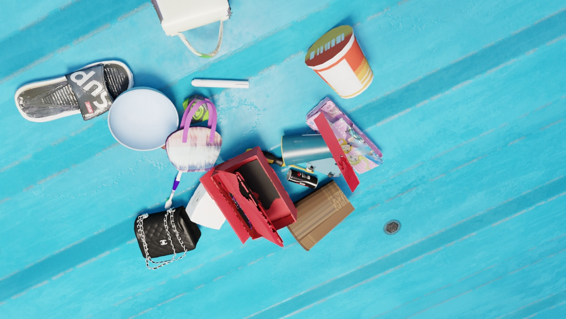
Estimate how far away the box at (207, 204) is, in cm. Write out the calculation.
Edge pixels: (194, 191), (220, 227)
Physical size ≈ 11.6 cm
Size in the image = sqrt((220 - 194)^2 + (227 - 191)^2) = 44 px
Focal length ≈ 410 px
Distance from the camera = focal length * physical size / size in the image = 410 * 11.6 / 44 = 108.1 cm
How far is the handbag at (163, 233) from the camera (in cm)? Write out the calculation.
Edge pixels: (140, 250), (197, 225)
Physical size ≈ 16.1 cm
Size in the image = sqrt((197 - 140)^2 + (250 - 225)^2) = 62 px
Distance from the camera = focal length * physical size / size in the image = 410 * 16.1 / 62 = 106.5 cm
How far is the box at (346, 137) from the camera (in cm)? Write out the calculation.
Edge pixels: (314, 106), (375, 167)
Physical size ≈ 21.8 cm
Size in the image = sqrt((375 - 314)^2 + (167 - 106)^2) = 86 px
Distance from the camera = focal length * physical size / size in the image = 410 * 21.8 / 86 = 103.9 cm
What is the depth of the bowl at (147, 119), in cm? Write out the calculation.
Edge pixels: (107, 119), (178, 119)
Physical size ≈ 16.2 cm
Size in the image = 178 - 107 = 71 px
Distance from the camera = focal length * physical size / size in the image = 410 * 16.2 / 71 = 93.5 cm
